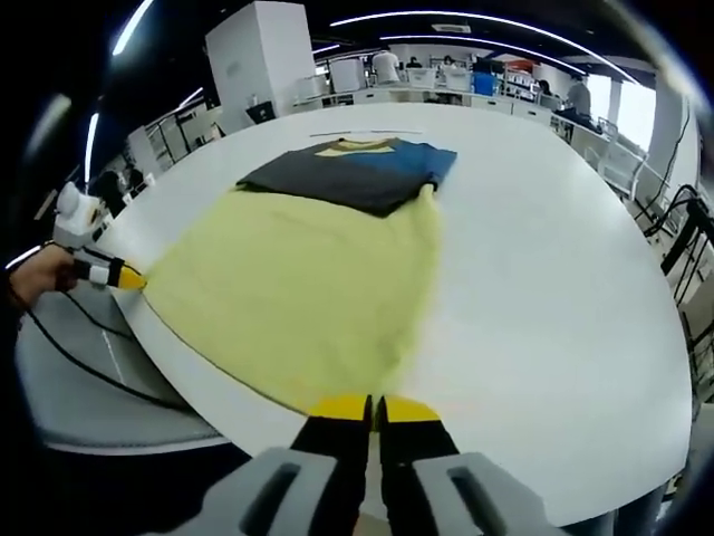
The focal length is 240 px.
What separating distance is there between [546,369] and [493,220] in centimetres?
15.1

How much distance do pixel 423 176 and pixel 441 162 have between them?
6.6 centimetres

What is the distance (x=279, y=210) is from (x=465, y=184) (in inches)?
9.14

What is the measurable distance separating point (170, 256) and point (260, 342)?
0.251 m

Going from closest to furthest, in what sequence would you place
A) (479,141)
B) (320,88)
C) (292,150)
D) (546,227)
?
1. (546,227)
2. (479,141)
3. (292,150)
4. (320,88)

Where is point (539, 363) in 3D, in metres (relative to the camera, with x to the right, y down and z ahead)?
(0.106, 0.050, 0.112)

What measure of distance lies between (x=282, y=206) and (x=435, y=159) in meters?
0.220

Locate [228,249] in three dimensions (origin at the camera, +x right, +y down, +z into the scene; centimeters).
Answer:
(-15.8, -3.9, 22.7)

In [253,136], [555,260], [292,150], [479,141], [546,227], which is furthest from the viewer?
[253,136]

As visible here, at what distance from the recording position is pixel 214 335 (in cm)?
15.5

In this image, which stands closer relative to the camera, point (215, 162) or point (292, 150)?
point (292, 150)

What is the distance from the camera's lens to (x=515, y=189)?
0.800 ft

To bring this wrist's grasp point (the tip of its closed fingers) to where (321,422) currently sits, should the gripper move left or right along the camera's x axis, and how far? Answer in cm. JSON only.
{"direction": "left", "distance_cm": 3.0}

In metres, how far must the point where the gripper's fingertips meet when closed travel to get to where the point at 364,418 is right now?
0.045

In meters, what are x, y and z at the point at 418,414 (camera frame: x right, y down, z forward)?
(0.021, 0.055, 0.087)

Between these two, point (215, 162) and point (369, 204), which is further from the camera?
point (215, 162)

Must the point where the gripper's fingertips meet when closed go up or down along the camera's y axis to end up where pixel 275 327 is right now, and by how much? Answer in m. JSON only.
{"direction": "up", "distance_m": 0.024}

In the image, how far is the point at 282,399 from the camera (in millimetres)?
121

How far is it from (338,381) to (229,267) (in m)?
0.165

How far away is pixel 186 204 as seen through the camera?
375mm

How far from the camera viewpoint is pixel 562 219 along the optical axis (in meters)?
0.198

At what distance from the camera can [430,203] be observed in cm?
22.1

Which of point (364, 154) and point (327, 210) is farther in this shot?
point (364, 154)

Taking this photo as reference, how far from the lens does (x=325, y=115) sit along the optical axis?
76.9 cm

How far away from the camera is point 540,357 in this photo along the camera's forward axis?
0.374 ft

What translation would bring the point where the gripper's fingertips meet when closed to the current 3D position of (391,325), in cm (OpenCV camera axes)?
(0.2, -2.9, 1.8)

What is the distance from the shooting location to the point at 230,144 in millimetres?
800
